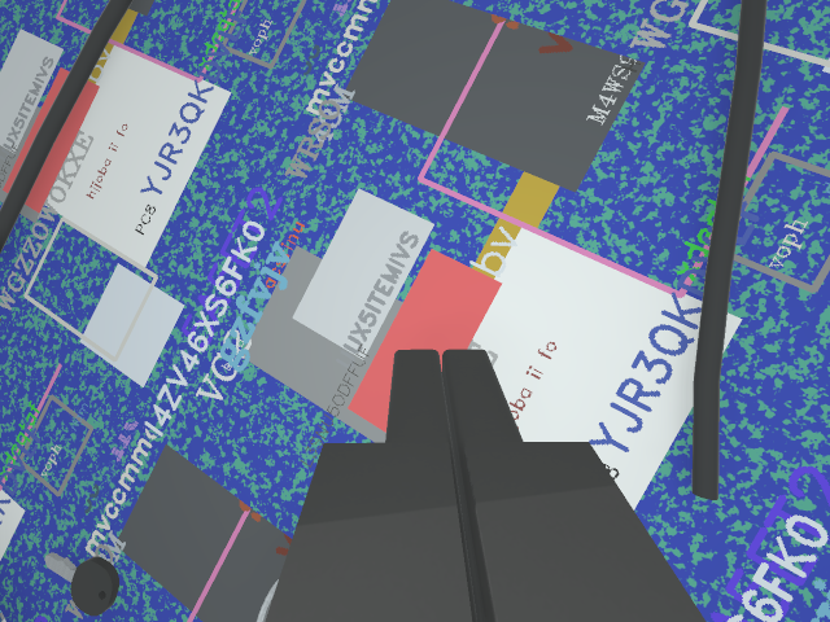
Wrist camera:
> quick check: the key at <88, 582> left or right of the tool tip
Left
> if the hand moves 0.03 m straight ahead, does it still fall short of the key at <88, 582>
No
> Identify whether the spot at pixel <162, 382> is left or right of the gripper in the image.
Left
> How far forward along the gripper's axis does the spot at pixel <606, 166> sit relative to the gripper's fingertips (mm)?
51 mm
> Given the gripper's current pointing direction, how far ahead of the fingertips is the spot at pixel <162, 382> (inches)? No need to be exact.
2 in
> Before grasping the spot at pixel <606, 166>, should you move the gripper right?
Yes
